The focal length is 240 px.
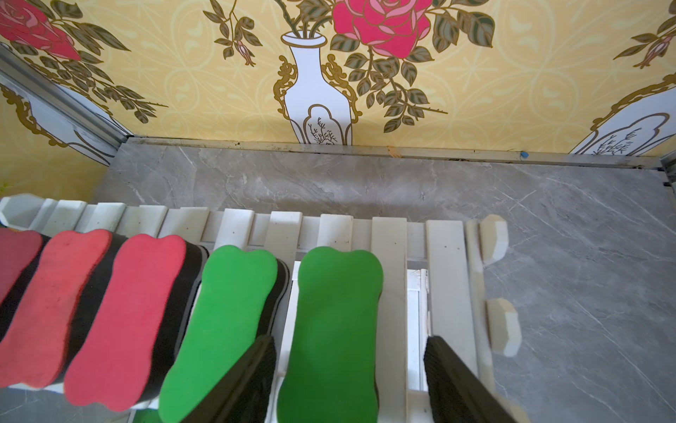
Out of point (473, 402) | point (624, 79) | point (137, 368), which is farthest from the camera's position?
point (624, 79)

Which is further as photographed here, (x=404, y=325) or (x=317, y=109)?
(x=317, y=109)

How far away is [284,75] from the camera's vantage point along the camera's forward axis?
400mm

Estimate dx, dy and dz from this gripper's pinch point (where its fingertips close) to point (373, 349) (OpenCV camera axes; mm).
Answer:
(10, -2, -5)

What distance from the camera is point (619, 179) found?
42.5cm

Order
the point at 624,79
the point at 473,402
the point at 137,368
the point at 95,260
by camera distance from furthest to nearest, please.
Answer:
the point at 624,79
the point at 95,260
the point at 137,368
the point at 473,402

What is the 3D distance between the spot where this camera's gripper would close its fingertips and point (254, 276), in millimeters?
53

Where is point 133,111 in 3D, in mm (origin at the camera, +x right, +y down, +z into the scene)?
(-462, -207, 517)

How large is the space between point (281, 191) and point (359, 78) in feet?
0.792

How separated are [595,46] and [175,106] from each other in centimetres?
69.8

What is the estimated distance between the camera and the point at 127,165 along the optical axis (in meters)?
0.540

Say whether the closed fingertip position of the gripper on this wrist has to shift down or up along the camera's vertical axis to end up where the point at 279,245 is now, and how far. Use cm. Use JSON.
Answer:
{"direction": "up", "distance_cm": 3.3}

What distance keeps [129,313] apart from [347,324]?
10.3cm

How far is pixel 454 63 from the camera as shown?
1.142ft

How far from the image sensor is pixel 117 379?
3.95 inches

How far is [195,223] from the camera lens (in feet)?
0.495

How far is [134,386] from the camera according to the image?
0.325 feet

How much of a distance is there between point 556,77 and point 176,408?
519 mm

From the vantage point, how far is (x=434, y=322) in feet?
0.378

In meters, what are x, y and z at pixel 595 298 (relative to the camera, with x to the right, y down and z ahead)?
(0.379, 0.120, 0.358)

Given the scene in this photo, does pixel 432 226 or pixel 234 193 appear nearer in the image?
pixel 432 226

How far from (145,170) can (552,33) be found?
0.754 m

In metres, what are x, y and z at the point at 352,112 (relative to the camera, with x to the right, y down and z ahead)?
(0.016, -0.177, 0.451)

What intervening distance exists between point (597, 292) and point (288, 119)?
0.593 metres

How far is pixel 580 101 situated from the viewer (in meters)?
0.373

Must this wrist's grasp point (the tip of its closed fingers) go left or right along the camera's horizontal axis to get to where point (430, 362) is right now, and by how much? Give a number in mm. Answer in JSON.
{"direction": "right", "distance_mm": 31}

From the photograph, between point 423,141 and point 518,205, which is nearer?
point 518,205
